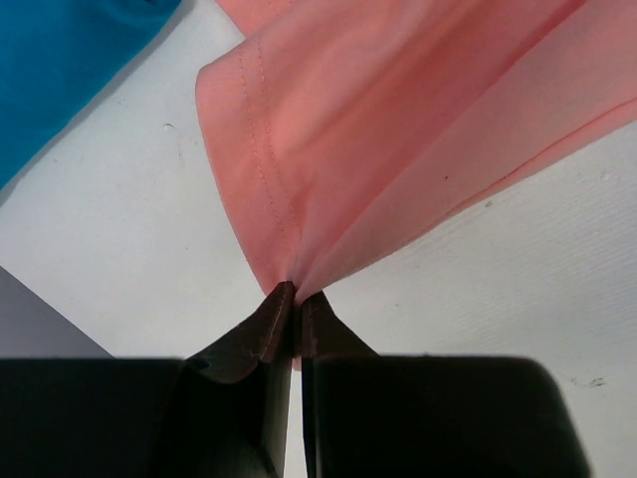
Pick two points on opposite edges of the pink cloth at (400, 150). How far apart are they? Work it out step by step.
Actual size ≈ 15.8 cm
Opposite edges: (207, 150), (574, 150)
Size in the image = 574 - 207 = 367 px
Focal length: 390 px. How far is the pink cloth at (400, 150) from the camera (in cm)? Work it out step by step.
Distance from the camera = focal length · actual size / size in the image = 390 · 15.8 / 367 = 16.8 cm
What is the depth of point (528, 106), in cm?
14.5
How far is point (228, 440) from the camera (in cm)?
4.7
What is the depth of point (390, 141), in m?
0.164
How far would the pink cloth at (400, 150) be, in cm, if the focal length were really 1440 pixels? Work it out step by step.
Distance from the camera = focal length · actual size / size in the image = 1440 · 15.8 / 367 = 62.0 cm
